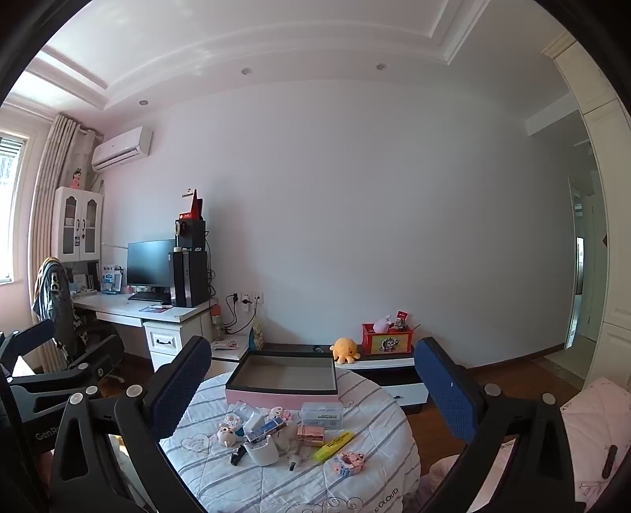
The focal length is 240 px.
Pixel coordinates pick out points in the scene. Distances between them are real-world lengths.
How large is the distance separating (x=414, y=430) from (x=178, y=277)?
1.822 meters

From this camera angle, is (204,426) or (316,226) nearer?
(204,426)

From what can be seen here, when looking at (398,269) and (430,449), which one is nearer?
(430,449)

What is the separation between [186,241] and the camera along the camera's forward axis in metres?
1.484

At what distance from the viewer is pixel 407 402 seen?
4.474 feet

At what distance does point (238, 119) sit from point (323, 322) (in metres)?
1.791

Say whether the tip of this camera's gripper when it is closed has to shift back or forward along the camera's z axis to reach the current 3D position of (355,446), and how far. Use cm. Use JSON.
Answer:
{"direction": "forward", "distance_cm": 25.8}

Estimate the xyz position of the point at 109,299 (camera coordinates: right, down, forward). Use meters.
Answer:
(-1.725, 0.250, 1.548)

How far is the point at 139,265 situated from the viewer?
1.639 meters

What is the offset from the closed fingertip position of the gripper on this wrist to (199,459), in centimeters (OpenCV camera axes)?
(-21.2, 32.0, 19.1)

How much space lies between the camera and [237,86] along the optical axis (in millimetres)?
1654

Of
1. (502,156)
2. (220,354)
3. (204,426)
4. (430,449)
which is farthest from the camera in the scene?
(502,156)

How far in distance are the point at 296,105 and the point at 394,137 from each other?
2.766ft

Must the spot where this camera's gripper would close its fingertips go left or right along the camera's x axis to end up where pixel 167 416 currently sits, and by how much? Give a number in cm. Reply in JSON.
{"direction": "left", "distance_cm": 5.7}

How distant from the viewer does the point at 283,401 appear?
1.737 ft

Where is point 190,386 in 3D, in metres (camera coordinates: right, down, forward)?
(-0.055, 0.053, 0.092)

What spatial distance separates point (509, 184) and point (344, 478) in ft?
8.327

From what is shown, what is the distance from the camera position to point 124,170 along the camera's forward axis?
5.847 ft

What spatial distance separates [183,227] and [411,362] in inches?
68.91

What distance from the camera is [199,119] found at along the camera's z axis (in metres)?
1.713

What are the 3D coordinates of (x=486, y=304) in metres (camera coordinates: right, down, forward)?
(1.518, 0.297, 1.697)

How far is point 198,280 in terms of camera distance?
61.56 inches

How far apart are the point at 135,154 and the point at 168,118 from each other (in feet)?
1.544

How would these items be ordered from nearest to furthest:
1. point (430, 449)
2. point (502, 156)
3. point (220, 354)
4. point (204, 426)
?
point (204, 426) → point (430, 449) → point (220, 354) → point (502, 156)

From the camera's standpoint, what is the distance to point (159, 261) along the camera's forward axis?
1628 millimetres

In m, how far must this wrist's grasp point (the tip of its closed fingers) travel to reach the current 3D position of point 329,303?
1.636
